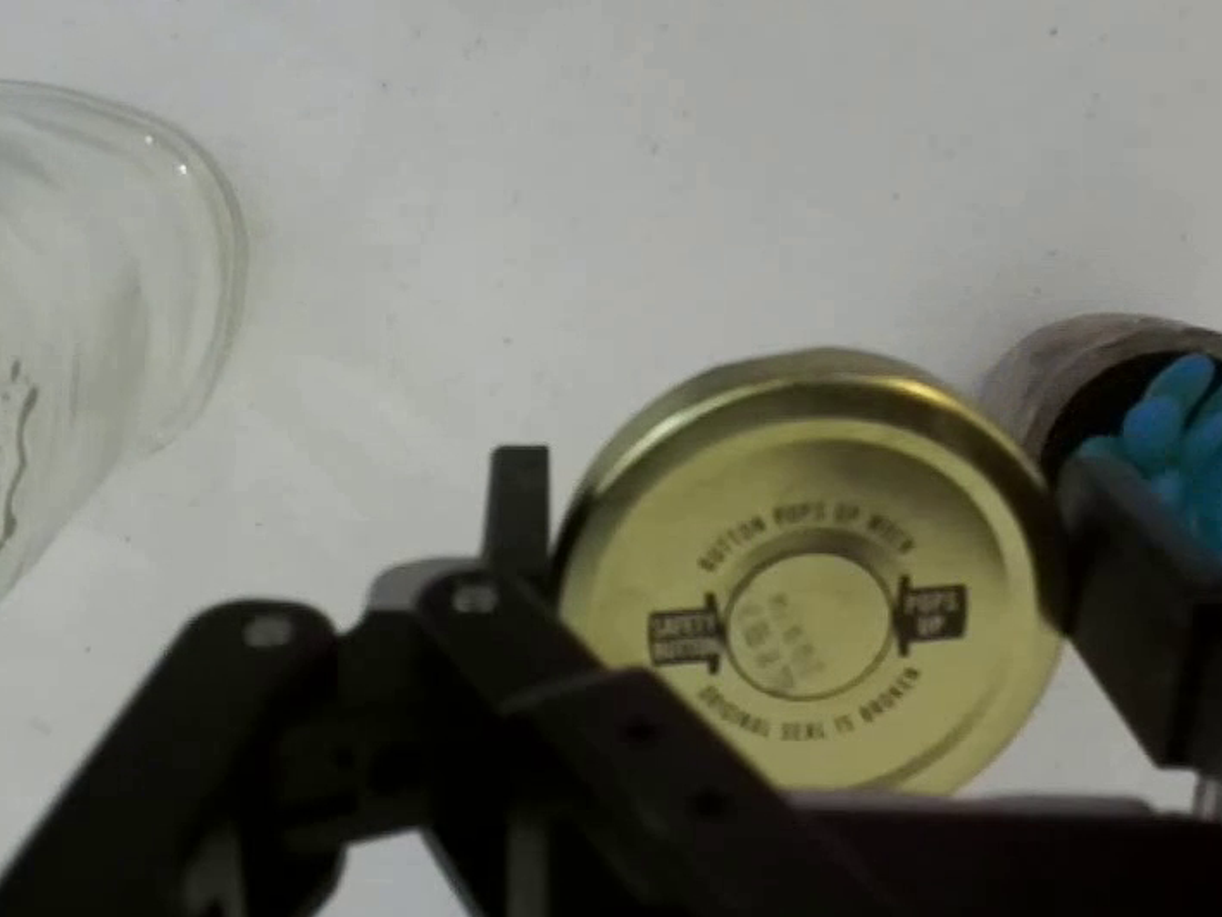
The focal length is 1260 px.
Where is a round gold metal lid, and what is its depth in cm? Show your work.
Pixel: (804, 547)
Edges: (632, 422), (1032, 708)
Apparent span = √((1032 − 632)² + (708 − 422)²) = 492 px
Real span ≈ 6.6 cm
Depth = focal length × real span ÷ apparent span = 1260 × 6.6 ÷ 492 = 16.9 cm
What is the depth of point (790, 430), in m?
0.16
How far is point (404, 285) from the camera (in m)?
0.31
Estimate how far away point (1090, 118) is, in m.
0.30
